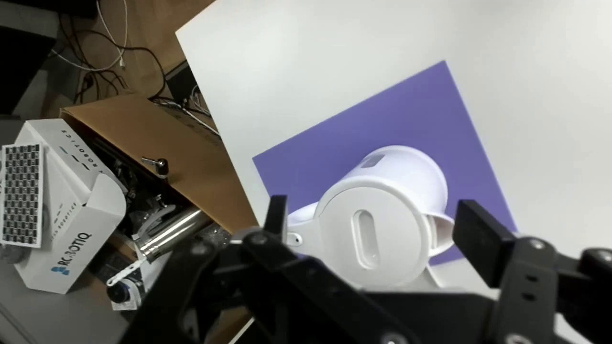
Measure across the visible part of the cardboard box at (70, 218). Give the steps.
True size ~ 51.5 cm
Edge pixels: (70, 127), (70, 286)
Size in the image = 286 - 127 = 159 px
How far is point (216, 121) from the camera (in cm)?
60.6
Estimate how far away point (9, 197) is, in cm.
103.5
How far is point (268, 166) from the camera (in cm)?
58.4
